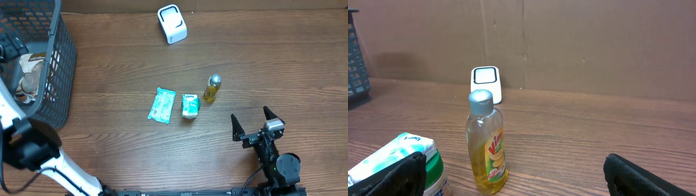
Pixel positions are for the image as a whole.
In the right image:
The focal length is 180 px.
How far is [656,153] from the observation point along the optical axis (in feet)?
1.127

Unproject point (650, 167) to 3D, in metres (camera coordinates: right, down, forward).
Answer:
(0.233, 0.126, 0.313)

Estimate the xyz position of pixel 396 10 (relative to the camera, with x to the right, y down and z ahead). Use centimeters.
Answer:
(-47.5, -33.1, 66.8)

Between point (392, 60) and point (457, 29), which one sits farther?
point (392, 60)

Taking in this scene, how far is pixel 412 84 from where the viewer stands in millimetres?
737

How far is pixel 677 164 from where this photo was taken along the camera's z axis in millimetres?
317

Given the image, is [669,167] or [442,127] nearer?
[669,167]

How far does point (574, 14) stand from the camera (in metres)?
0.517

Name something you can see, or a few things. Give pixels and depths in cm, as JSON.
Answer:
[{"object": "cardboard wall", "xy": [592, 44], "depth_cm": 53.6}]

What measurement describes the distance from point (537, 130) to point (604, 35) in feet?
1.142

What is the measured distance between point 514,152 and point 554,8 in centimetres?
42.6

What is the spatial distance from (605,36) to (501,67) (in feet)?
1.169

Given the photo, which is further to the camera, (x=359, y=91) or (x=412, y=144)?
(x=359, y=91)

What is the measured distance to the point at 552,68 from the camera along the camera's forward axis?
599 millimetres

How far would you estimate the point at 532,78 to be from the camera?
2.083 feet

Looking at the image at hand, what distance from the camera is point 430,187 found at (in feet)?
0.678

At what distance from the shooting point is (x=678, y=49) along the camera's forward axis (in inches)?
19.06

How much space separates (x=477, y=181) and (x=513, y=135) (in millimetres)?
149
